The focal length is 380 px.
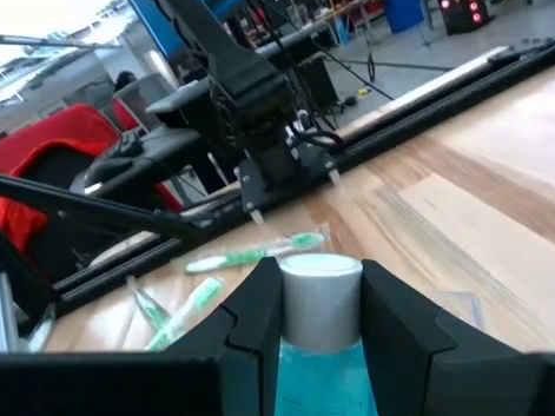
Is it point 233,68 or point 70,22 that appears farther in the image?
point 70,22

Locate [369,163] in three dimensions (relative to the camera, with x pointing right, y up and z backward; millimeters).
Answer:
(114, 55, -471)

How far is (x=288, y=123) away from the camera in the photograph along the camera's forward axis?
459mm

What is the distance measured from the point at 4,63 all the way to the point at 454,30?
17.121 ft

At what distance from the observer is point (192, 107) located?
905 mm

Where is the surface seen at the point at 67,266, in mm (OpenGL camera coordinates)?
(-751, -211, -1371)

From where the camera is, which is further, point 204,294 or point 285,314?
point 204,294

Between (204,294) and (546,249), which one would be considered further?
(204,294)

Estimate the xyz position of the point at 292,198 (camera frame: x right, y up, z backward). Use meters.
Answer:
(0.019, 0.012, -0.474)

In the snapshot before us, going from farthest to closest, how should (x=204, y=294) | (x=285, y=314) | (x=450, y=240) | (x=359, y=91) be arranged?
(x=359, y=91), (x=204, y=294), (x=450, y=240), (x=285, y=314)

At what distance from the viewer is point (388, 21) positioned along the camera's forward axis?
6.034m

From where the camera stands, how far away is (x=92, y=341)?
0.412 m

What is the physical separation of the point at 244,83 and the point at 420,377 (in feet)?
1.285

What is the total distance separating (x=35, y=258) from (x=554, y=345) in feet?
4.860

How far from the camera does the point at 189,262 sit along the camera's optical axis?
0.470 metres

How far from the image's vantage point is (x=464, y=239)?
27.9 centimetres

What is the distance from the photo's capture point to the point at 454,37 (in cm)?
448.6

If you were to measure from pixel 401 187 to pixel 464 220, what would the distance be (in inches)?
3.83

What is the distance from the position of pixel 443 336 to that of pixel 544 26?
4356 millimetres

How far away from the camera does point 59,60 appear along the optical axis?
4424 millimetres

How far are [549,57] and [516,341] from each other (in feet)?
1.380

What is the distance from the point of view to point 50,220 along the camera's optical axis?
52.59 inches

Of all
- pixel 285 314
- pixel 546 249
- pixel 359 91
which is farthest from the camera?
pixel 359 91
